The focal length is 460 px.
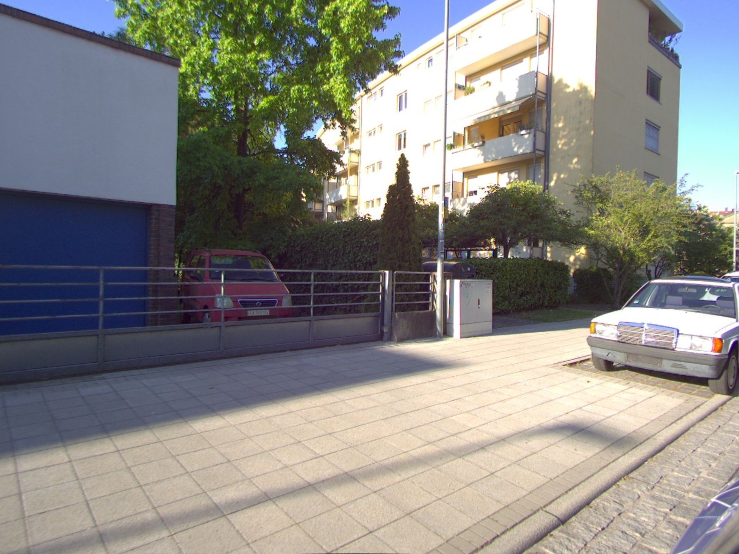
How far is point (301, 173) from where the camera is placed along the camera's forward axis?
12920 mm

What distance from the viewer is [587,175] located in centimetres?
2137

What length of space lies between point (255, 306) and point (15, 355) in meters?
3.07

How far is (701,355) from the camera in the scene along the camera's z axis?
5.66 meters

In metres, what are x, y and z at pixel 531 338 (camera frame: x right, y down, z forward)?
(3.12, 1.14, 8.94)

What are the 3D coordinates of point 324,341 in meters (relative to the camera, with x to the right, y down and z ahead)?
(-0.74, 1.03, 7.54)

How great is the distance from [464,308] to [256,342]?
13.6 ft

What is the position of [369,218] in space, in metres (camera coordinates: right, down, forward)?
(0.00, -1.35, 10.91)

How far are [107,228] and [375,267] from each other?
5.00 metres

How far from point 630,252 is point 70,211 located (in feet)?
66.4

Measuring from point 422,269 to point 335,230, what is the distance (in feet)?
10.8

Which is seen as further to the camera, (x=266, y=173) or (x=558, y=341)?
(x=266, y=173)

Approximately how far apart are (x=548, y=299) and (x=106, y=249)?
480 inches

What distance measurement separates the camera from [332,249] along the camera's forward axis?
1142cm

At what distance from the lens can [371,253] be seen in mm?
10488

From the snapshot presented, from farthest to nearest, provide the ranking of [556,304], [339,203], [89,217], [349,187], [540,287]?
[339,203], [349,187], [556,304], [540,287], [89,217]

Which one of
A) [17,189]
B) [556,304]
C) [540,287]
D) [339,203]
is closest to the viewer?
[17,189]

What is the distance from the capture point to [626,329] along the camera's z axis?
7162mm

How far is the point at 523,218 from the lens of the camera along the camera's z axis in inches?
553

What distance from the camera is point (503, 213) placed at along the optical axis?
1338 cm

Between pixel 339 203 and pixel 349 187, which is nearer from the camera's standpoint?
pixel 349 187

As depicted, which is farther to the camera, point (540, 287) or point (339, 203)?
point (339, 203)

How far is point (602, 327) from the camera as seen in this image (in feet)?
22.1
